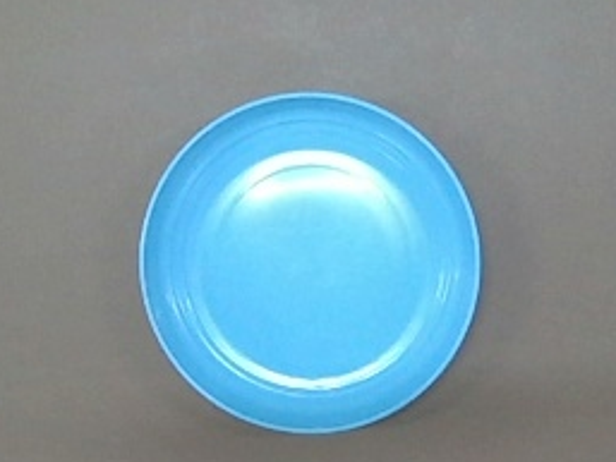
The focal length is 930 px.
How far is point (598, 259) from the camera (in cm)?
55.0
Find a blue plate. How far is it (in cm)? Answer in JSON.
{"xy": [308, 233], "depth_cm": 55.2}
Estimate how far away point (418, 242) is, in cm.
54.8
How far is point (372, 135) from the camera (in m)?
0.536
